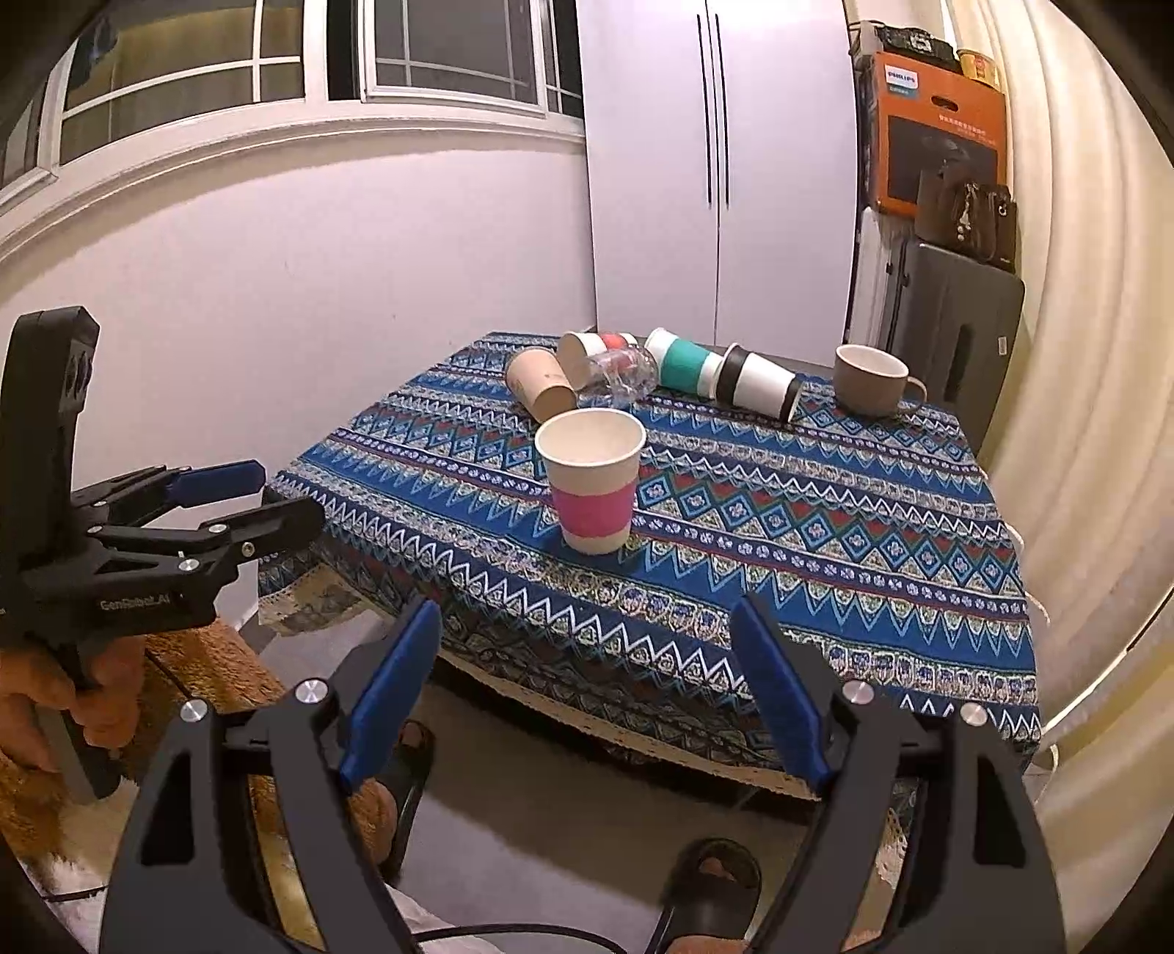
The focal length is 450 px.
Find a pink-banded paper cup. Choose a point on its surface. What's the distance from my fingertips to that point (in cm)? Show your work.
Where the fingertips would meet: at (585, 612), depth ≈ 12.9 cm
Pink-banded paper cup: at (588, 448), depth ≈ 31.9 cm
Ahead = object depth − fingertip depth = 31.9 − 12.9 = 19.0 cm
Right of the fingertips ≈ 0.4 cm
Down from the fingertips ≈ -6.4 cm
Total distance = √(ahead² + right² + down²) = √(19.0² + 0.4² + (-6.4)²) = 20.1 cm
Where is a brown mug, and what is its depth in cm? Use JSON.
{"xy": [870, 379], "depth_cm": 43.6}
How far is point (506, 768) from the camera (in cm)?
57.0
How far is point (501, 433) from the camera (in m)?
0.50
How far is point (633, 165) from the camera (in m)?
1.35
